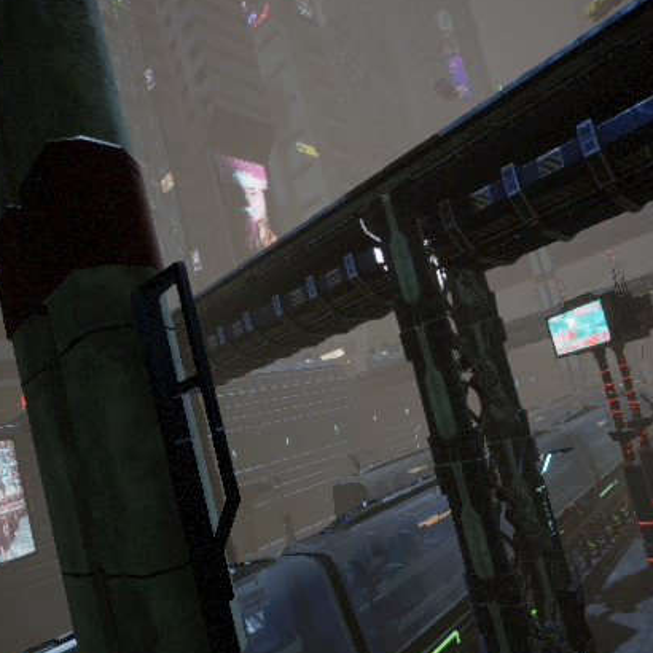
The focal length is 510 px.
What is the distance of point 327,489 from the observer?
43.3 meters

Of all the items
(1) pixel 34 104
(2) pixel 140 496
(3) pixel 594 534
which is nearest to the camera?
(2) pixel 140 496

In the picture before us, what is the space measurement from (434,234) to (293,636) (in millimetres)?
9498

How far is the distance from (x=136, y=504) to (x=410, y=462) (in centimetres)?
5164

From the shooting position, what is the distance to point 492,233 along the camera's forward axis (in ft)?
34.2

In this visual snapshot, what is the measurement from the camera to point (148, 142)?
5829cm

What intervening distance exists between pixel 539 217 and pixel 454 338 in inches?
110

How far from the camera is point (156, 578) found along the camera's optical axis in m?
3.80

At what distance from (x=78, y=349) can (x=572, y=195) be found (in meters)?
8.60

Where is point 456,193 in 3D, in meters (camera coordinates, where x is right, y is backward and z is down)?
(2.59, -10.56, -2.55)

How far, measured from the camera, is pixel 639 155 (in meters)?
8.53

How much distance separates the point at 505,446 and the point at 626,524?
38.1ft

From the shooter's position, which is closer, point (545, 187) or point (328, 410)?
point (545, 187)

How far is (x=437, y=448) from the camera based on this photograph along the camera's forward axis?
1059 cm

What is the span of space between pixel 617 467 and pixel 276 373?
27203mm

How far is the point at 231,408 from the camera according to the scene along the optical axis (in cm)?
3884

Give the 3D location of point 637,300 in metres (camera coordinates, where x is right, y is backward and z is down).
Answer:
(11.02, -18.16, -0.82)

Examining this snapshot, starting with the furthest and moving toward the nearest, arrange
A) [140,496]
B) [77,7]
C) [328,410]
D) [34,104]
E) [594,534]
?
[328,410]
[594,534]
[77,7]
[34,104]
[140,496]

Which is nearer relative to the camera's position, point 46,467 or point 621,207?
point 46,467

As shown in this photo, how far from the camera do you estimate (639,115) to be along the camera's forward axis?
8.32m

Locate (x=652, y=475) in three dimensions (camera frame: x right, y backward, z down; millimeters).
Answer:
(11602, -17389, 5356)

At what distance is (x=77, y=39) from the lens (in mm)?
4901

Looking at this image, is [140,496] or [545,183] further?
[545,183]
